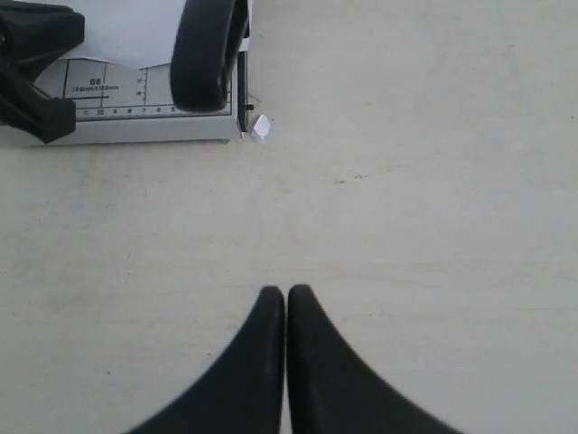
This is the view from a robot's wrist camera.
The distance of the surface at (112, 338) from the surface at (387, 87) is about 27.0 centimeters.
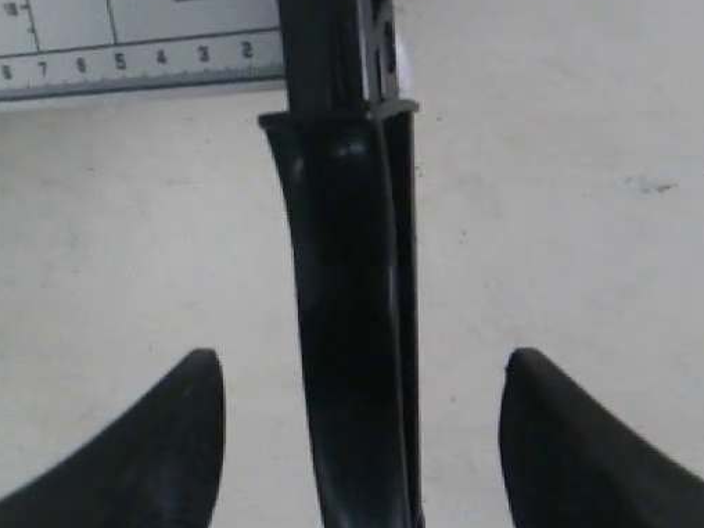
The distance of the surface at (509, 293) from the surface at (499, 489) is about 6.5 centimeters.
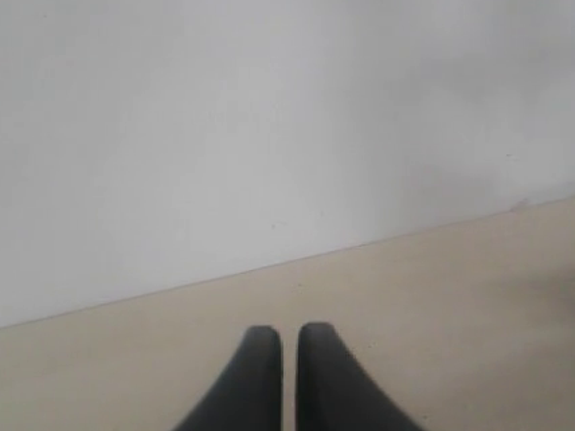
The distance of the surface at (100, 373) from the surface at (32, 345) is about 9.9 centimeters.
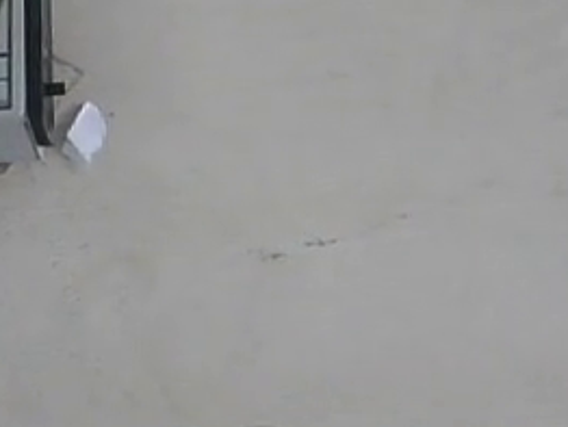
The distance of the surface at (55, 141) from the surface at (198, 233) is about 5.7 centimeters.
